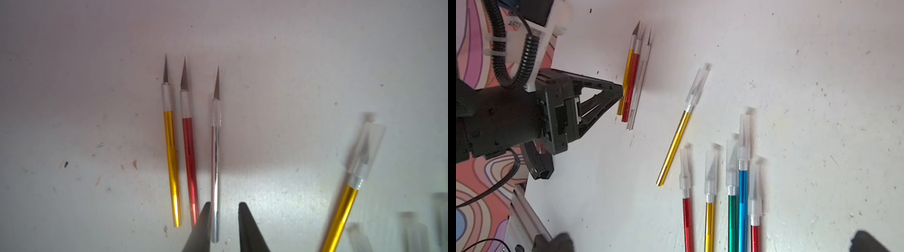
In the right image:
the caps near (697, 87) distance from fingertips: 10 in
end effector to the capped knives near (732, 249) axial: 4 in
